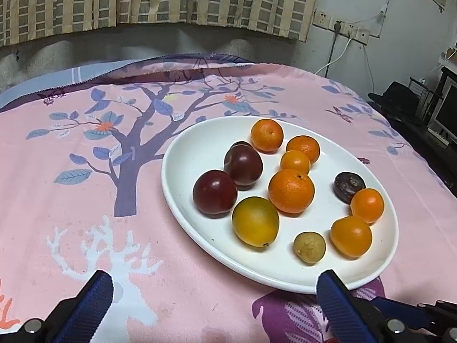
in the picture, is the yellow-green fruit at 255,217 down or up relative to the white plate at 198,151? Answer in JSON.
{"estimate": "down"}
I need to know whether the yellow-green fruit at 255,217 is narrow enough for fingers that open to 2 centimetres. Is it? Answer in JSON.
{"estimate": false}
In this wrist-camera image, is the white plate at 198,151 closer to the camera than the yellow-green fruit at 255,217 or farther from it? Answer in JSON.
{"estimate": "farther"}
